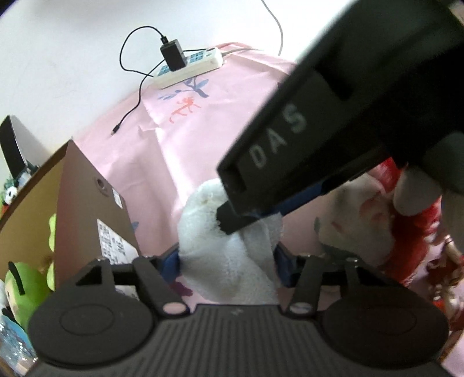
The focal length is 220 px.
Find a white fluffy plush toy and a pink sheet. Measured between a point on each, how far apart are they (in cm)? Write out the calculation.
White fluffy plush toy: at (220, 261), depth ≈ 11.4 cm
Pink sheet: at (179, 151), depth ≈ 27.0 cm
Difference in the image plane ≈ 11.3 cm
Depth difference = 27.0 − 11.4 = 15.6 cm
Distance = √(difference in the image plane² + depth difference²) = √(11.3² + 15.6²) = 19.3 cm
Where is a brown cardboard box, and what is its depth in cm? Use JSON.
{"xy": [87, 203], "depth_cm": 14.4}
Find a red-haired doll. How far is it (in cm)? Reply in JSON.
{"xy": [362, 220], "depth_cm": 11.8}
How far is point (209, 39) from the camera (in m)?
0.492
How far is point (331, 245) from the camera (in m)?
0.126
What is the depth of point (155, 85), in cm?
46.4
